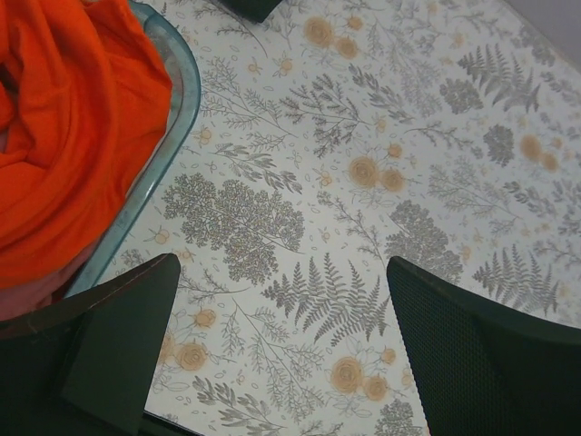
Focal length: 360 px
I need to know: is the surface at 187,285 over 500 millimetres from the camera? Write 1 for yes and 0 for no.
0
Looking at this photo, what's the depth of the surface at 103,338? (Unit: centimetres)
Roughly 9.1 centimetres.
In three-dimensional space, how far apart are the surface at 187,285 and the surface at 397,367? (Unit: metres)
Roughly 0.263 metres.
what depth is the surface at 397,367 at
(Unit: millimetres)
Roughly 420 millimetres.
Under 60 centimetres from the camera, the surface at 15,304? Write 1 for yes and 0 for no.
1
